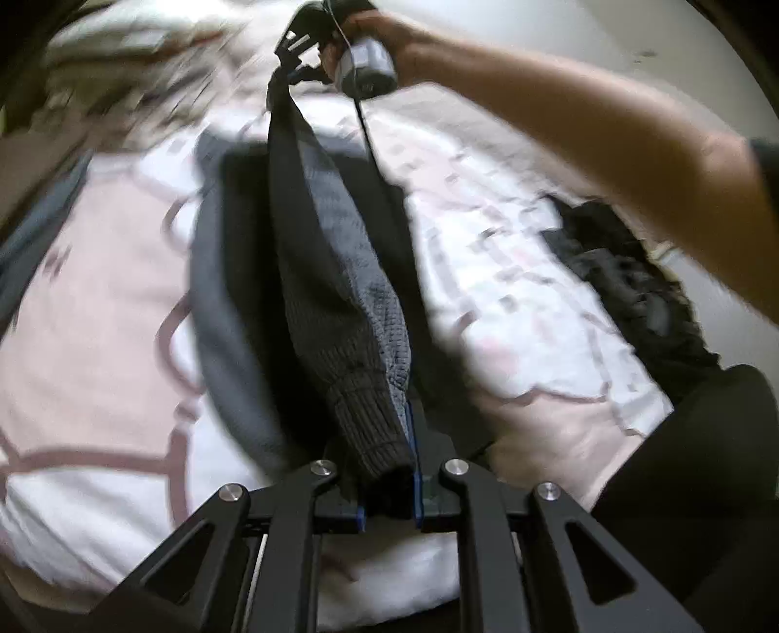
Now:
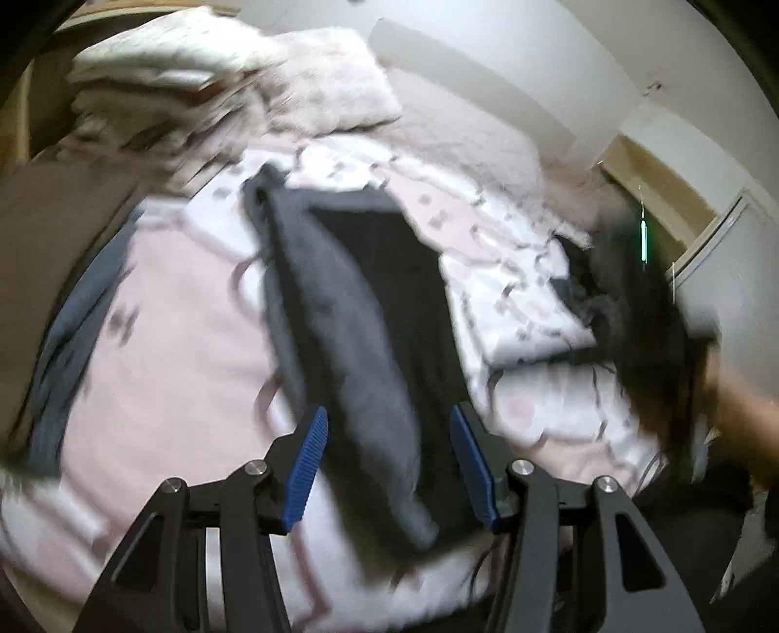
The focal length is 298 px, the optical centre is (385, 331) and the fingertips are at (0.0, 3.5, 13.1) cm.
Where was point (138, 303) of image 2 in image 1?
[71, 242]
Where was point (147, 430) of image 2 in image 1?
[54, 359]
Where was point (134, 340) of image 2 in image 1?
[61, 275]
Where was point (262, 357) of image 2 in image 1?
[177, 284]
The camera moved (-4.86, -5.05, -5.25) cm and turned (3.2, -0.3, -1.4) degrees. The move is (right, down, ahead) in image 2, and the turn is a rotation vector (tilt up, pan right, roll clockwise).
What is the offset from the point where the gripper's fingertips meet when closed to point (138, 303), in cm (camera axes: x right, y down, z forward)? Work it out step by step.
Match in image 1: (71, 242)
Lens distortion: too large to triangulate
Depth by eye ≈ 19.9 cm
Right of the camera ≈ -22.3 cm
Down from the camera ≈ -2.5 cm
Offset = (right, down, depth) - fingertips = (-22.3, -2.5, 19.9) - (0.0, 3.5, 13.1) = (-22.3, -6.0, 6.8) cm
Between the fingers? no
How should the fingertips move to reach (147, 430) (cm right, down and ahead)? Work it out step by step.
Match in image 1: (54, 359)
Lens distortion: too large to triangulate
Depth by eye ≈ 15.2 cm
Right of the camera ≈ -17.0 cm
Down from the camera ≈ 7.0 cm
Offset = (right, down, depth) - fingertips = (-17.0, 7.0, 15.2) - (0.0, 3.5, 13.1) = (-17.0, 3.5, 2.1) cm
Between the fingers? no
